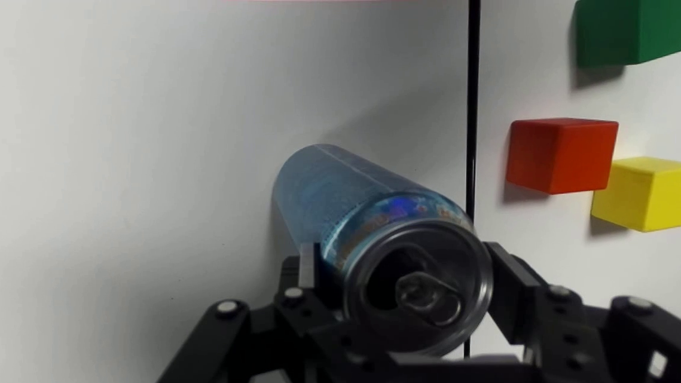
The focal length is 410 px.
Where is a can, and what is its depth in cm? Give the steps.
Location: (406, 257)
Opposite edges: (343, 296), (423, 186)
Size in the image = √((423 − 343)² + (296 − 186)²) = 136 px
True size ≈ 4.9 cm
Depth = focal length × true size ÷ size in the image = 410 × 4.9 ÷ 136 = 14.8 cm
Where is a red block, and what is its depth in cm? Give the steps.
Location: (562, 147)
Opposite edges: (559, 193), (564, 118)
Size in the image = √((564 − 559)² + (193 − 118)²) = 75 px
True size ≈ 5.2 cm
Depth = focal length × true size ÷ size in the image = 410 × 5.2 ÷ 75 = 28.4 cm
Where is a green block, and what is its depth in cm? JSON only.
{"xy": [634, 31], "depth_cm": 27.4}
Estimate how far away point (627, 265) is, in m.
0.40
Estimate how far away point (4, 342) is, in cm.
28.0
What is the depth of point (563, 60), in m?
0.32
